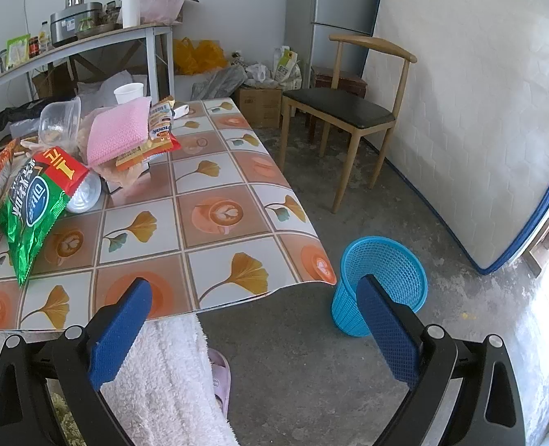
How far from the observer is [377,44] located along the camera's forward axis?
831 mm

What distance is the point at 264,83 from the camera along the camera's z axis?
1438 mm

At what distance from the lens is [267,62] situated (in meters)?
1.96

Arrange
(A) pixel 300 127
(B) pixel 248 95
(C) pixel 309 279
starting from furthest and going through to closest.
(A) pixel 300 127 → (B) pixel 248 95 → (C) pixel 309 279

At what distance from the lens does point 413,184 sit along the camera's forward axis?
4.137 ft

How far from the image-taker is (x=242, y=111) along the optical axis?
4.920 feet

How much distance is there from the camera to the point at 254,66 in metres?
1.39

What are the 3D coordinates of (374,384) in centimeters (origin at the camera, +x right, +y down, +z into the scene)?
(29.2, 45.6, 56.3)

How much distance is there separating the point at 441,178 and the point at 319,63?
1153mm

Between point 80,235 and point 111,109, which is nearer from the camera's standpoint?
point 80,235

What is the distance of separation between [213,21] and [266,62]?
2.065ft

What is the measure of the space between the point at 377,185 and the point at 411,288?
76.7cm

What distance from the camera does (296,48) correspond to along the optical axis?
1.65 meters

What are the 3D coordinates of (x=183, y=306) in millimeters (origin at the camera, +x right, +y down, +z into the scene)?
(-78, 74, 201)

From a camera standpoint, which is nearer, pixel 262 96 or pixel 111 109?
pixel 111 109

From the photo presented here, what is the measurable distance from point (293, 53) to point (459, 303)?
1.81 m

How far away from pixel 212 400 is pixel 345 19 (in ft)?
6.68

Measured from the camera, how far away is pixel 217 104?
587 mm

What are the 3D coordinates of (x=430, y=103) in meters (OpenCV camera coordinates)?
(0.831, -0.604, 1.019)

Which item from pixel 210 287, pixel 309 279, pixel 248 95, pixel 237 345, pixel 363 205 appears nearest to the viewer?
pixel 210 287

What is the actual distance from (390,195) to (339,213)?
371 millimetres

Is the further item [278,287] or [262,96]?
[262,96]

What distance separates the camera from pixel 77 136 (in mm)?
247
